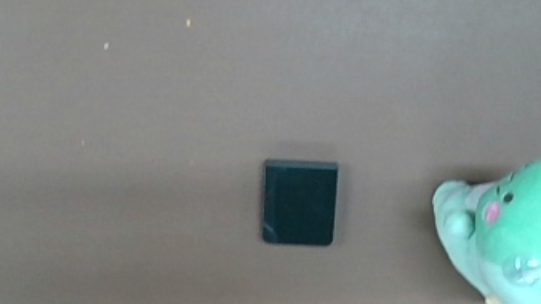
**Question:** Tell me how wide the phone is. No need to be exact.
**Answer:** 73 mm

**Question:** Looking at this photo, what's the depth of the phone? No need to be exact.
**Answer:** 612 mm

